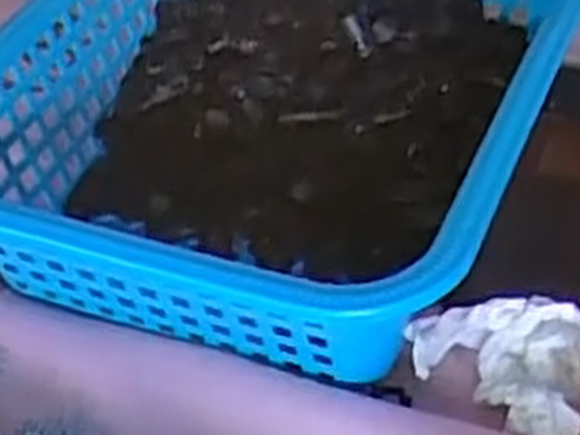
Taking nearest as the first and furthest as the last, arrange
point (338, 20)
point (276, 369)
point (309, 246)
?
point (276, 369) < point (309, 246) < point (338, 20)

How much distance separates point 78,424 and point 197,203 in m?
0.12

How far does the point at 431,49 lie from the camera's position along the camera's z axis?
1.753ft

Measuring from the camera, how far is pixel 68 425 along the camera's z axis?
1.356ft

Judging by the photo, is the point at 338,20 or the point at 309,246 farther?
the point at 338,20

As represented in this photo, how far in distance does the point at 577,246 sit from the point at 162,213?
6.66 inches

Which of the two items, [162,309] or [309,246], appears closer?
[162,309]

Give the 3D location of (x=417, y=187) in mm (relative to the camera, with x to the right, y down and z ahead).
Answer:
(52, -12, 480)

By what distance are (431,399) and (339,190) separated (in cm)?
10.1

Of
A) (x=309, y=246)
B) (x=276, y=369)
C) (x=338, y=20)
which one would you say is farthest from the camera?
(x=338, y=20)

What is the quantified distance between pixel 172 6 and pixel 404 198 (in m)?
0.16

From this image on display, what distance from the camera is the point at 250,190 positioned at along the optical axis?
489 millimetres

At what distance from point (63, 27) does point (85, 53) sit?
20mm

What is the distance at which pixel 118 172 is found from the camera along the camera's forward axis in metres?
0.51

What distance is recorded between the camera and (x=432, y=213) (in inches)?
18.64

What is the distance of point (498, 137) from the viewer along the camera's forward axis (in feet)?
1.33

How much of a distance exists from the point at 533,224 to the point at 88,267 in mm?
175

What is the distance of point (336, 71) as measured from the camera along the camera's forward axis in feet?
1.66

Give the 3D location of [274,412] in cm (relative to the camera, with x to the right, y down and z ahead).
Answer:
(-0.5, 6.9, 40.5)

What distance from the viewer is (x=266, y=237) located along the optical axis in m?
0.47

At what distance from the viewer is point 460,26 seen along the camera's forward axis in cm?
55.4

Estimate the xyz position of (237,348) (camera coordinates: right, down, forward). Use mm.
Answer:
(-19, 48, 421)
